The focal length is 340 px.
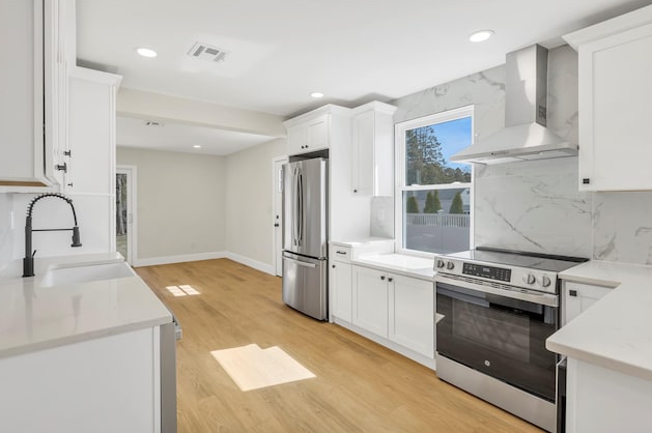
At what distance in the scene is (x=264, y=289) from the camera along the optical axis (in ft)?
17.5

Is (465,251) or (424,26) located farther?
(465,251)

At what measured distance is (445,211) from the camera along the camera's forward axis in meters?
3.44

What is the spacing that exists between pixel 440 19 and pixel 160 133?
485 cm

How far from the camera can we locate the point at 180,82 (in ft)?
10.8

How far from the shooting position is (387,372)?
2742 mm

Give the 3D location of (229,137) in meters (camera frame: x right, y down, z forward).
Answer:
(-1.67, -1.37, 5.95)

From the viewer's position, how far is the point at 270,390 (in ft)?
8.09

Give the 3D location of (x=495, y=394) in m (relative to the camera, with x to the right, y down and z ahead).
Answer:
(1.13, 1.18, 2.30)

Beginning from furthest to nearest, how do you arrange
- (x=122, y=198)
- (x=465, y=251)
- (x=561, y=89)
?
(x=122, y=198) → (x=465, y=251) → (x=561, y=89)

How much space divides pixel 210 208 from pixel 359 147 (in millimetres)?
5183

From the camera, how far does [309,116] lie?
13.2 feet

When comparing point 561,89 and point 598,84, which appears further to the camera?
point 561,89

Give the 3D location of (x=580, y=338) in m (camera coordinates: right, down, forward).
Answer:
(0.72, 0.35, 0.98)

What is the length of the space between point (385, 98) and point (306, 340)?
2724 mm

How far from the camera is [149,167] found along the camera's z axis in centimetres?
726

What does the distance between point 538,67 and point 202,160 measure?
6934 millimetres

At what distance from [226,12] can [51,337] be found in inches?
78.1

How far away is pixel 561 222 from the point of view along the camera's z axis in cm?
257

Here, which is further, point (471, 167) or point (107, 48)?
point (471, 167)

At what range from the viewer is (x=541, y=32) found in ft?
7.73

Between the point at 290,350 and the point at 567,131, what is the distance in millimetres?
2838

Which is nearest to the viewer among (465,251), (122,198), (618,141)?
(618,141)
